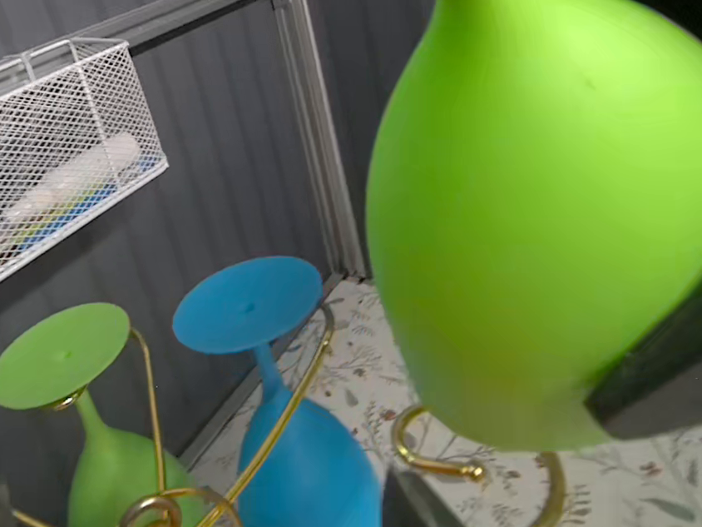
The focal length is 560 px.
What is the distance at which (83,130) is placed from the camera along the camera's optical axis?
1.314ft

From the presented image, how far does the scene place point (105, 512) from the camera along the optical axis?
0.952ft

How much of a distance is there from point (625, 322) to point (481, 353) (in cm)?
2.4

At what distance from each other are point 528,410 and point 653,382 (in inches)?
0.91

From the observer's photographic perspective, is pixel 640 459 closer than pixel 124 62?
No

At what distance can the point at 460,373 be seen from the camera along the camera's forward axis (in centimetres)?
12.8

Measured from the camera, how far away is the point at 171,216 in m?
0.637

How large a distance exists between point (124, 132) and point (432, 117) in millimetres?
383

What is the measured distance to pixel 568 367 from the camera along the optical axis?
4.65 inches

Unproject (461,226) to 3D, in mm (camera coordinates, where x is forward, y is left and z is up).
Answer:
(108, -18, 7)

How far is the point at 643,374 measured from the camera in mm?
115

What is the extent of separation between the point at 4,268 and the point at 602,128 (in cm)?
35.9

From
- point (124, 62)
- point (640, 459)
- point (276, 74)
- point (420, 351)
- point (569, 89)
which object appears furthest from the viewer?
point (276, 74)

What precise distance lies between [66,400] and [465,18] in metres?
0.234

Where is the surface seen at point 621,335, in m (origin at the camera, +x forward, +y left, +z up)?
(0.114, -0.043, -0.010)

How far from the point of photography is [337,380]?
0.738m

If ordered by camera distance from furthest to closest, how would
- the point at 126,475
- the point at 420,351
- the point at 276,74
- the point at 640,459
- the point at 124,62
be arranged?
the point at 276,74, the point at 640,459, the point at 124,62, the point at 126,475, the point at 420,351

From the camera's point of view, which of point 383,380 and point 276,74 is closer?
point 383,380

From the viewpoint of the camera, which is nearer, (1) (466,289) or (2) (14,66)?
(1) (466,289)

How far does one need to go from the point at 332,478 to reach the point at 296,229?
1.946ft

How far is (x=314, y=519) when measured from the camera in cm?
29.8

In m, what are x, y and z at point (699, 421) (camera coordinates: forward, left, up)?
(0.122, -0.057, -0.024)

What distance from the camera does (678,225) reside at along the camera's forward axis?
0.348ft
